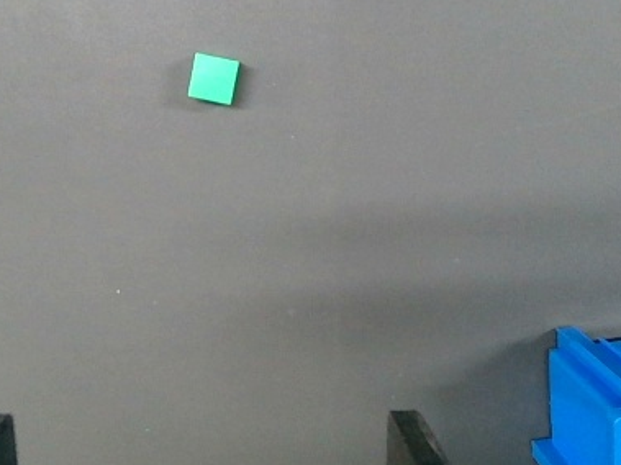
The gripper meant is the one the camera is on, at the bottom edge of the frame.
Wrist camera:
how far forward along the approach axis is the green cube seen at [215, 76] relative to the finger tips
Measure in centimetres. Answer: 36.7
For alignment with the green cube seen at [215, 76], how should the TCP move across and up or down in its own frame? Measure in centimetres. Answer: left 1.4, then up 14.4
